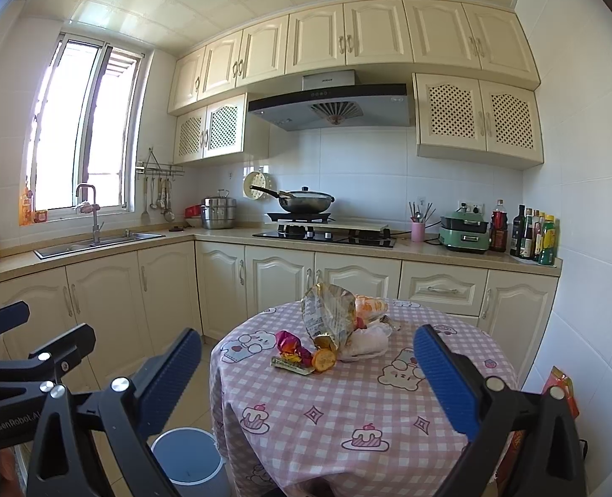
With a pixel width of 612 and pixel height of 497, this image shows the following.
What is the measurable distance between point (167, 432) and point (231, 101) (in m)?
1.950

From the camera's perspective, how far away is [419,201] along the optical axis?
59.41 inches

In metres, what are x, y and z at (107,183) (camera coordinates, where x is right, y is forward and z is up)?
(-1.507, 1.507, 0.508)

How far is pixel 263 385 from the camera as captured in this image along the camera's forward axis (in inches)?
13.67

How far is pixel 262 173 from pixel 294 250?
90.3 centimetres

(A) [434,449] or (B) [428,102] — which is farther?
(B) [428,102]

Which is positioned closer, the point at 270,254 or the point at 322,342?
the point at 322,342

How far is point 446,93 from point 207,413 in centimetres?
206.9

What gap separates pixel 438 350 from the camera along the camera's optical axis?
0.089 meters

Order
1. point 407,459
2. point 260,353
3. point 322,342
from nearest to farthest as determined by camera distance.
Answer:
point 407,459, point 322,342, point 260,353

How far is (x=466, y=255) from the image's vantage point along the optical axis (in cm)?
102.1

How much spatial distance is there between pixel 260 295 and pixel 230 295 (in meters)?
0.221

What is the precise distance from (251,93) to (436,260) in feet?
5.116

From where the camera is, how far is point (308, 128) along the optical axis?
1738 mm

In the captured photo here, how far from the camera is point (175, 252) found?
1.394 m

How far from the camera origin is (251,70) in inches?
54.27

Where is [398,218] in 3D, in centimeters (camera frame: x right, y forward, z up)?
(58.7, 157.9, 19.7)

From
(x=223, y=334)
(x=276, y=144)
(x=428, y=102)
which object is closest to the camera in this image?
(x=428, y=102)

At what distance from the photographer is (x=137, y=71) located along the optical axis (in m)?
1.406

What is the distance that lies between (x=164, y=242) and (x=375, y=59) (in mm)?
1541

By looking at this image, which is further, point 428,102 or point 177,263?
point 177,263

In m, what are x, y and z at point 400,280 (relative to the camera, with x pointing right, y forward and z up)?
(0.416, 1.083, -0.140)

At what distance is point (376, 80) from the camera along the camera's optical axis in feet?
4.192
